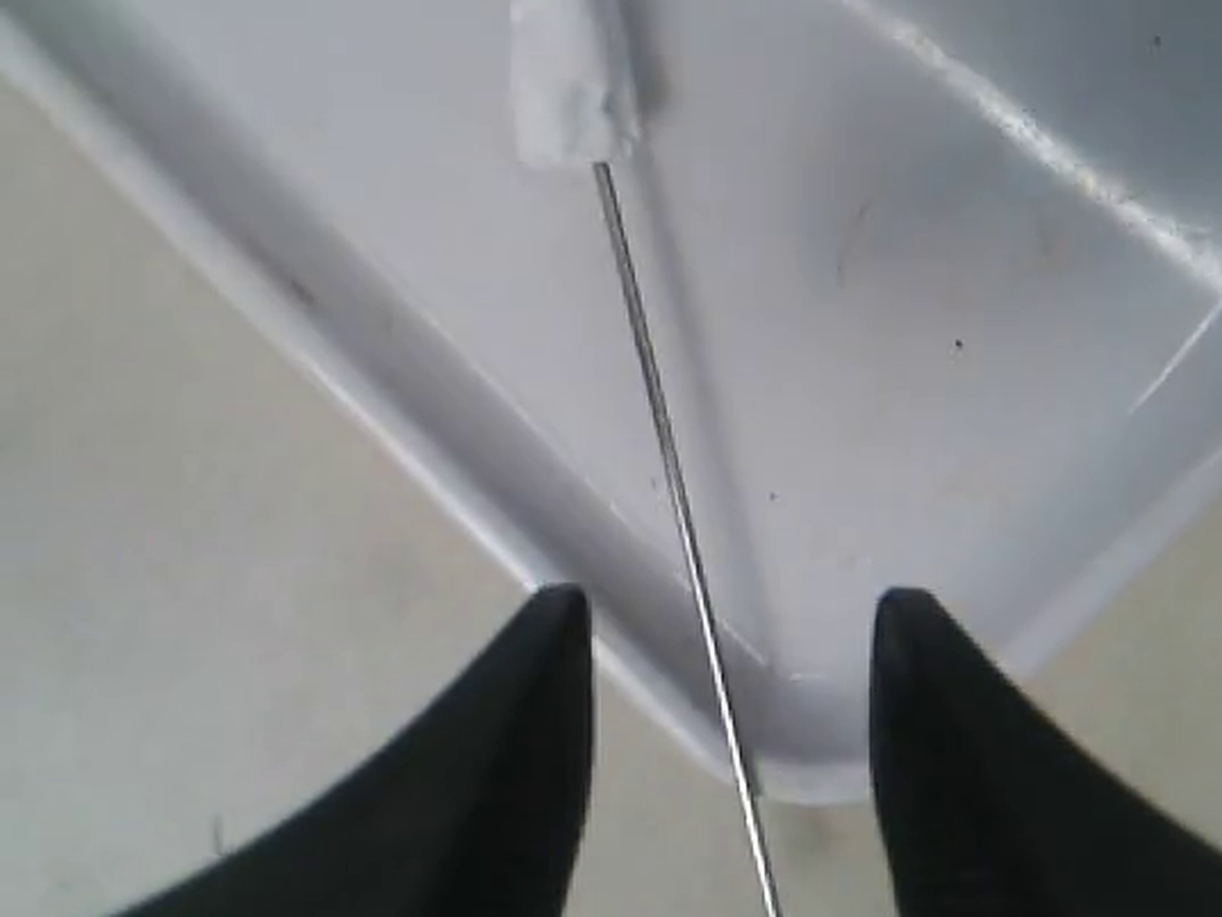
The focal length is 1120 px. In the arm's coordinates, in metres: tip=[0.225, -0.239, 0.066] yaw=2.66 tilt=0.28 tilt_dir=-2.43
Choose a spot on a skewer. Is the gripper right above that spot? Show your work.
Skewer: pixel (663, 422)
Where the gripper would land: (690, 516)
Gap right in the image ≈ -0.005 m
Gap up in the image ≈ 0.016 m
Image right, in the arm's axes = (cos(yaw), sin(yaw)) = (cos(2.66), sin(2.66)) = (-0.886, 0.463)
Image up, in the arm's axes = (-sin(yaw), cos(yaw)) = (-0.463, -0.886)
Move = gap right × image right + gap up × image up = -0.005 × (-0.886, 0.463) + 0.016 × (-0.463, -0.886) = (-0.003, -0.016) m
Target = tip + move = (0.225, -0.239) + (-0.003, -0.016) = (0.222, -0.255) m
Distance to move = √((-0.003)² + (-0.016)²) = 0.016 m
Lined up (within 0.02 m)? 0.016 < 0.02, so yes
